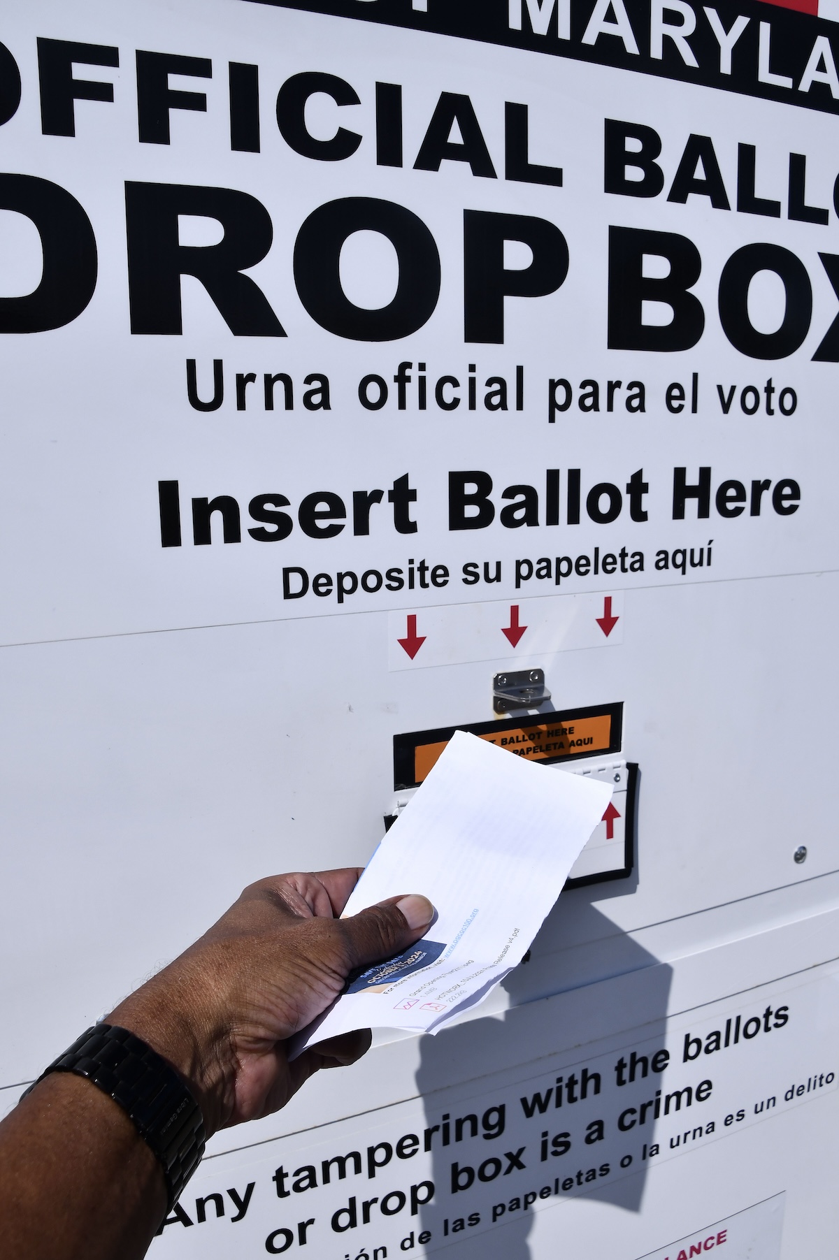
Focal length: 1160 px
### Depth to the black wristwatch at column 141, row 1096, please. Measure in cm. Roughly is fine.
44cm

